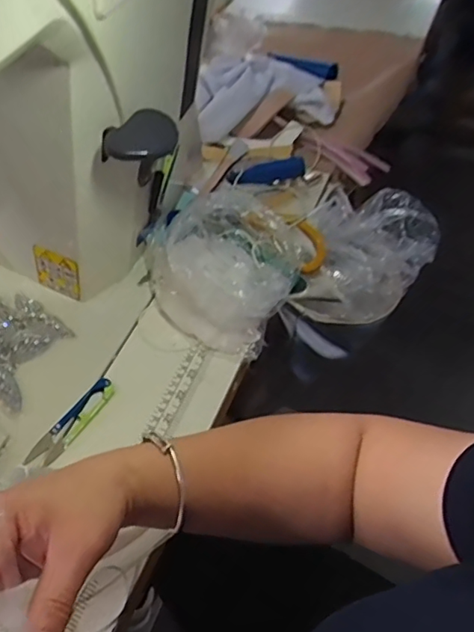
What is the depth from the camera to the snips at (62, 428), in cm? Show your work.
Edges: (110, 380), (30, 466)
Real span parallel to the image plane ≈ 10.4 cm
Apparent span = √((110 − 30)² + (466 − 380)²) = 117 px
Focal length ≈ 570 px
Distance from the camera = focal length × real span ÷ apparent span = 570 × 10.4 ÷ 117 = 50.7 cm
